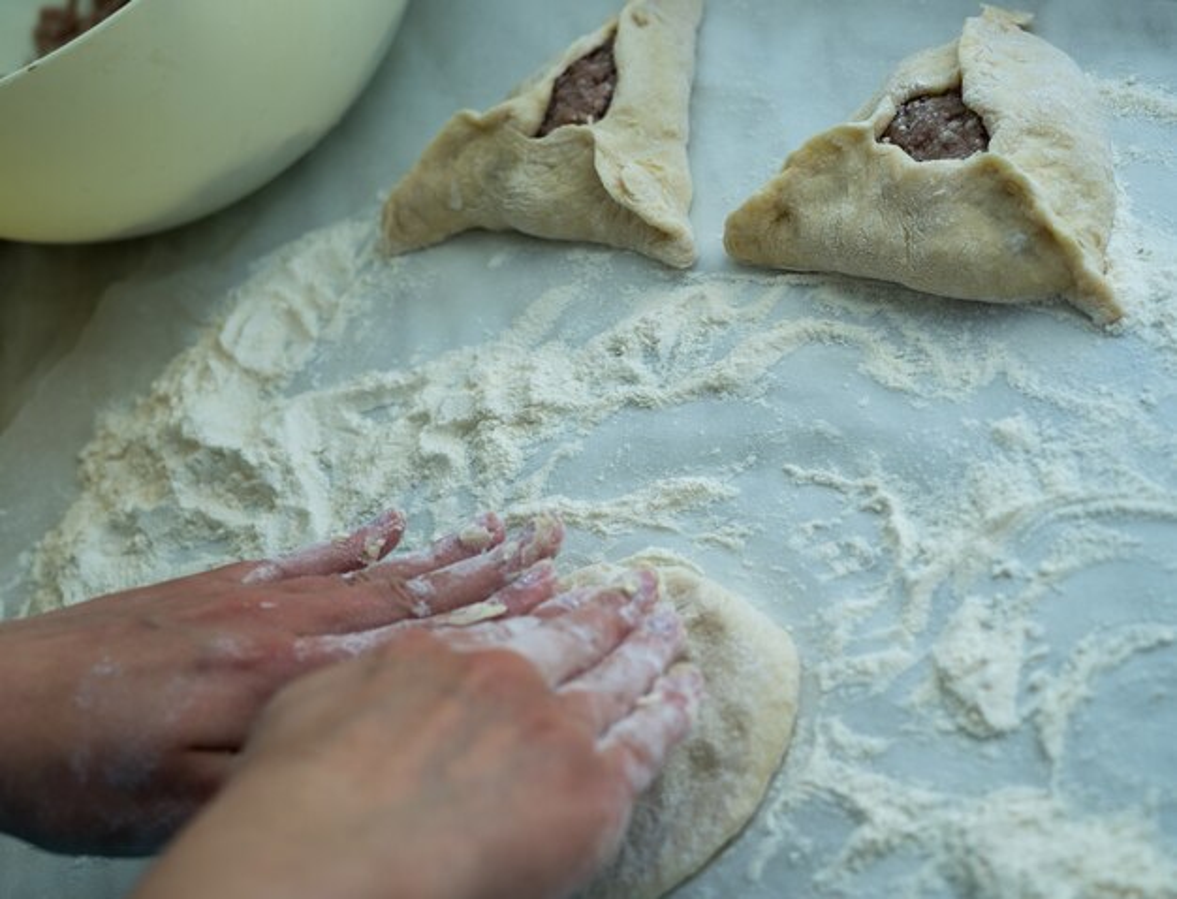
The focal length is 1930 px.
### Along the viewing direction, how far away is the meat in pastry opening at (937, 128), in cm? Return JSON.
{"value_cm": 58.0}

